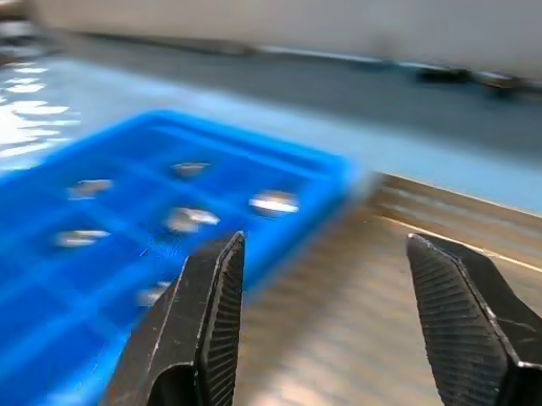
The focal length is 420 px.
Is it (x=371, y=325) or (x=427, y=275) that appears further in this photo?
(x=371, y=325)

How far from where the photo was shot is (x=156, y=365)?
6.0cm

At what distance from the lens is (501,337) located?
6.2 centimetres

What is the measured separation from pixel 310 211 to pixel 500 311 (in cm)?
19.3

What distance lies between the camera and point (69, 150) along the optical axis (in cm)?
34.5

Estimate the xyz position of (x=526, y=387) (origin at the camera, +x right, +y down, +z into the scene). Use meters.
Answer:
(0.037, 0.027, 0.058)

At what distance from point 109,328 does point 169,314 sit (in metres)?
0.176

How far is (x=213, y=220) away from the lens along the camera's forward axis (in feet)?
0.951

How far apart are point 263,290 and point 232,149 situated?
127 mm

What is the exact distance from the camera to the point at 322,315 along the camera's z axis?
0.246 meters

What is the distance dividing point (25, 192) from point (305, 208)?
22.4cm

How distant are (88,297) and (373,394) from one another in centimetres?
16.9

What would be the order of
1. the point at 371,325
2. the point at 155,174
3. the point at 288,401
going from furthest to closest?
the point at 155,174
the point at 371,325
the point at 288,401

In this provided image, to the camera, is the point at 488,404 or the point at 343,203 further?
the point at 343,203

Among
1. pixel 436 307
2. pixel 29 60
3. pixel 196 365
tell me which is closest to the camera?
pixel 196 365

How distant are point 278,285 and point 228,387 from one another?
0.635 ft

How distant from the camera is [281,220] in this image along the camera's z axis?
0.811 feet

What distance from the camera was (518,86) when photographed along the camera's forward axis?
0.489 metres

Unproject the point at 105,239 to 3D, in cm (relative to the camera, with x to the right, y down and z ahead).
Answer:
(-11.3, 2.5, 28.3)

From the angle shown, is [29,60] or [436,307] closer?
[436,307]

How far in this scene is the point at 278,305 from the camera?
0.832ft

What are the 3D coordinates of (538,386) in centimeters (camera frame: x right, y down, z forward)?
(3.9, 2.6, 5.8)

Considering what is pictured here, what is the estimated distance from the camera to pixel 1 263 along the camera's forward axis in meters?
0.272
